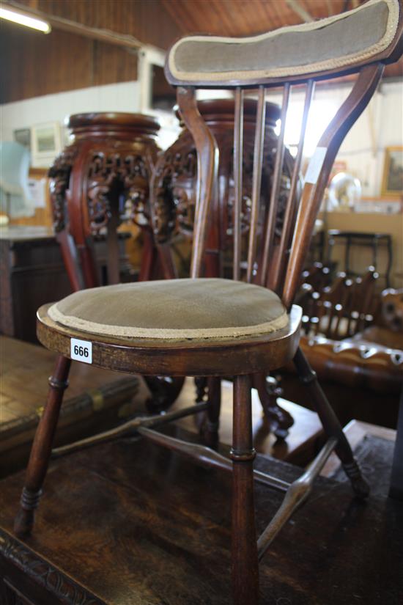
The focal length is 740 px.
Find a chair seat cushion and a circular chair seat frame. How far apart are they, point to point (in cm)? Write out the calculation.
Chair seat cushion: pixel (174, 309), depth: about 105.3 cm
Circular chair seat frame: pixel (179, 350), depth: about 100.8 cm
Offset in the image plane: about 5.6 cm
Depth offset = 105.3 - 100.8 = 4.5 cm
Total distance = sqrt(offset in the image plane^2 + depth offset^2) = sqrt(5.6^2 + 4.5^2) = 7.2 cm
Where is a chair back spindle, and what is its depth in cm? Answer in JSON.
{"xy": [256, 182], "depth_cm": 134.1}
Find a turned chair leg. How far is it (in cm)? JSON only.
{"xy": [42, 448], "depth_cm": 122.6}
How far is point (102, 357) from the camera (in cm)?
103.8
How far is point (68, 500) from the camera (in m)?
1.394
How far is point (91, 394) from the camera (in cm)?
173.5
